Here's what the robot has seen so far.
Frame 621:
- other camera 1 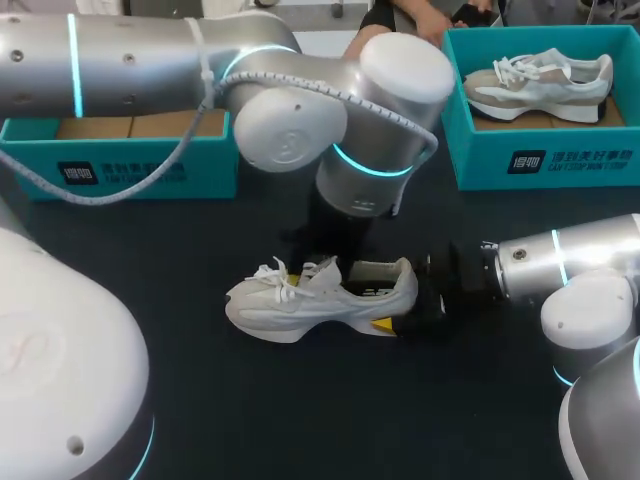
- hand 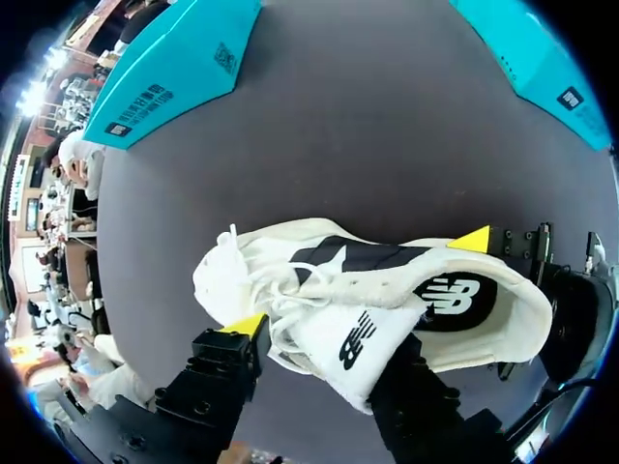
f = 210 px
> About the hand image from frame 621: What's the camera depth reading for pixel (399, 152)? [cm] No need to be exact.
About 17 cm.
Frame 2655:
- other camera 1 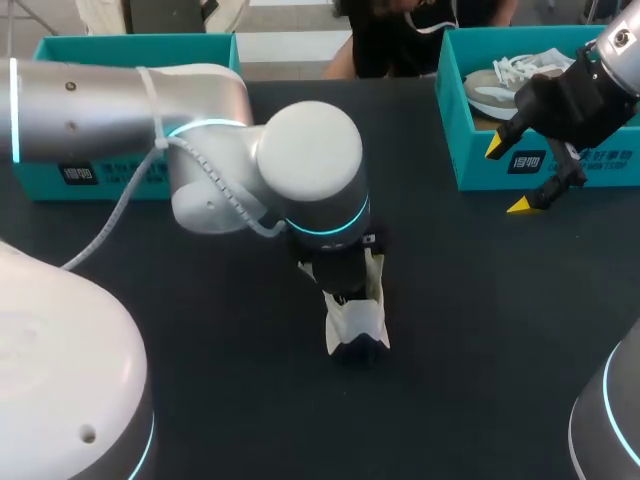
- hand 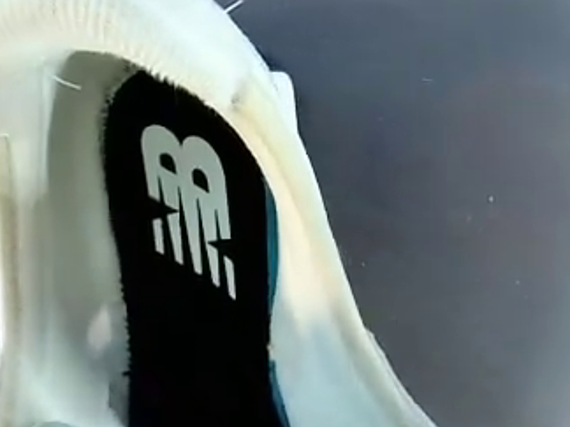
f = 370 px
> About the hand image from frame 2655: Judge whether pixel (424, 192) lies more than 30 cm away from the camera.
No.
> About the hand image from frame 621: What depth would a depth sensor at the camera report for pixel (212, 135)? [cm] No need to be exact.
About 23 cm.
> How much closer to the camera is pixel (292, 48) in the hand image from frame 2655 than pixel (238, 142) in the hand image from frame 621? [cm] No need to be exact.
6 cm.
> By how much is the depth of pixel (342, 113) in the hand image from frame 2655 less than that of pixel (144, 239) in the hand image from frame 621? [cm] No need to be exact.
12 cm.
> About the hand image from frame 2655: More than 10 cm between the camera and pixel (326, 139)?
Yes.
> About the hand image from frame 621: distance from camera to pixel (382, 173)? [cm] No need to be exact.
About 18 cm.
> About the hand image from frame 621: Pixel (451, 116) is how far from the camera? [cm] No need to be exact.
About 15 cm.
